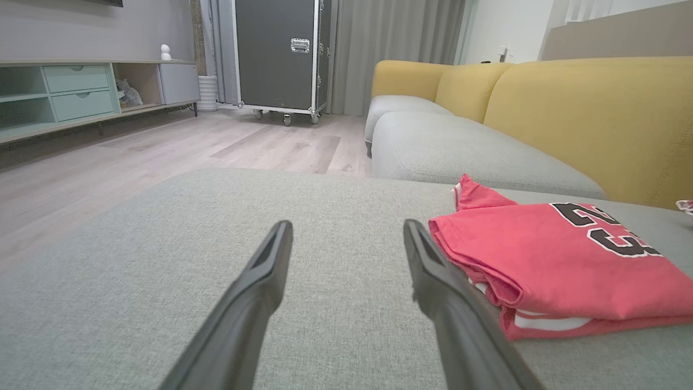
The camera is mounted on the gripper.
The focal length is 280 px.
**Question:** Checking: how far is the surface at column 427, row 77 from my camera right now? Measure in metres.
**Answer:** about 2.68 m

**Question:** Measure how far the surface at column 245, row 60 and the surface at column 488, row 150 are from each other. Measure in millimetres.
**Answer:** about 2376 mm

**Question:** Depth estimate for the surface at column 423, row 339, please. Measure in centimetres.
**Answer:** about 20 cm

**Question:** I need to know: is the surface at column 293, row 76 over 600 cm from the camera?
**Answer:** no

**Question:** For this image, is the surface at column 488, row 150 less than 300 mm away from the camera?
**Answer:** no

